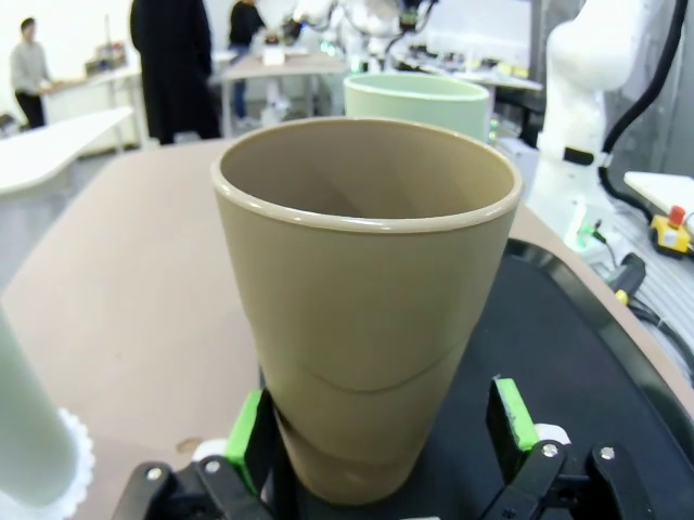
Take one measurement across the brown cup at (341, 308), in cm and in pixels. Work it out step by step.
True size ≈ 6.6 cm
Opposite edges: (252, 331), (496, 271)
Apparent size = √((496 − 252)² + (331 − 271)²) = 251 px
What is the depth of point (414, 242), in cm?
7.2
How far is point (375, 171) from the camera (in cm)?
14.6
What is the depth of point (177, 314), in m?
0.286
